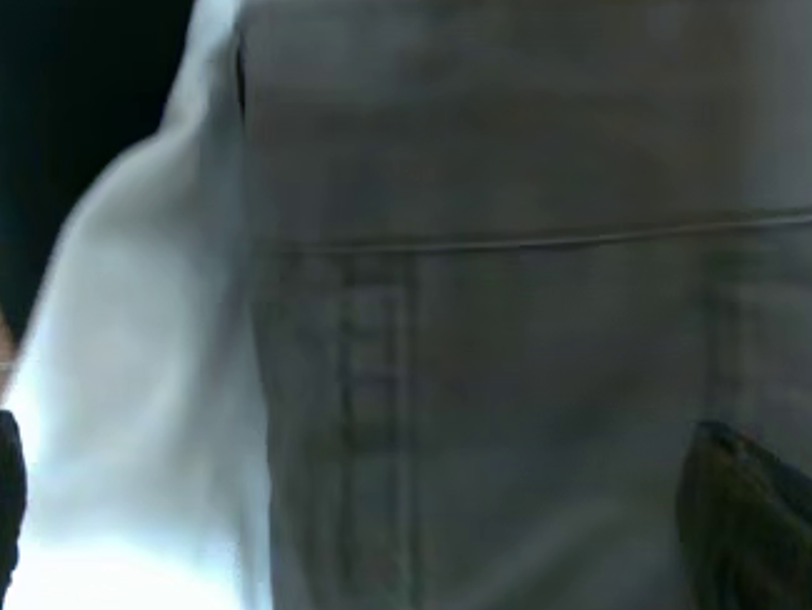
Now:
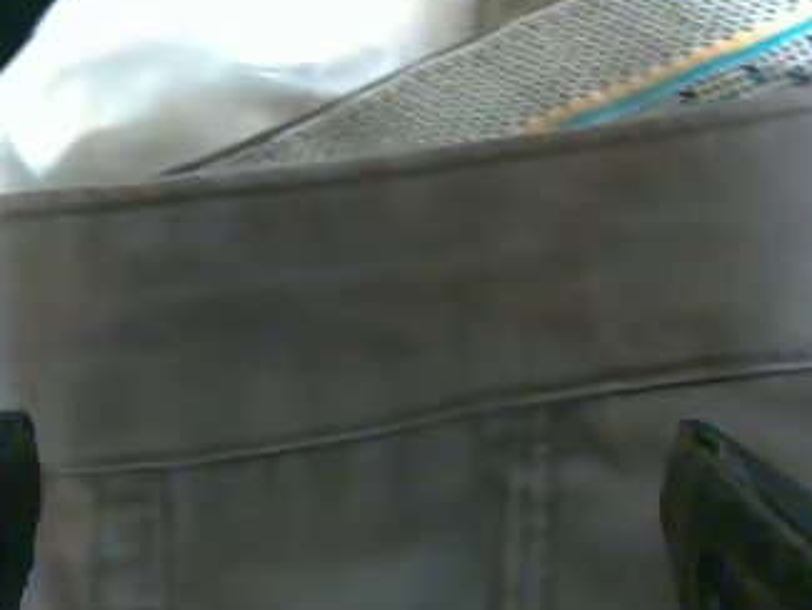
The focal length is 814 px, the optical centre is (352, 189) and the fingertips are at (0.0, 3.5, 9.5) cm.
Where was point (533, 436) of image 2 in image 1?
[749, 256]
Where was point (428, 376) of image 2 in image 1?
[665, 190]
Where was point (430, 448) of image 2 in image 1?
[656, 257]
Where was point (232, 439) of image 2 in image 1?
[475, 232]
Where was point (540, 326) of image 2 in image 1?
[771, 153]
